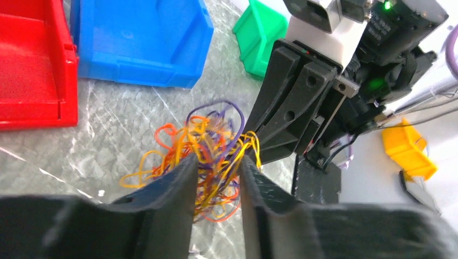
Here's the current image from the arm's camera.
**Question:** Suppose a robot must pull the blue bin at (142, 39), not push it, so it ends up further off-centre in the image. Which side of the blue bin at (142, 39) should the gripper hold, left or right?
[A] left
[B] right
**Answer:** A

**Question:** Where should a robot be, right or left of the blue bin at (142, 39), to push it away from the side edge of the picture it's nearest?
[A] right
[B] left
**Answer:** B

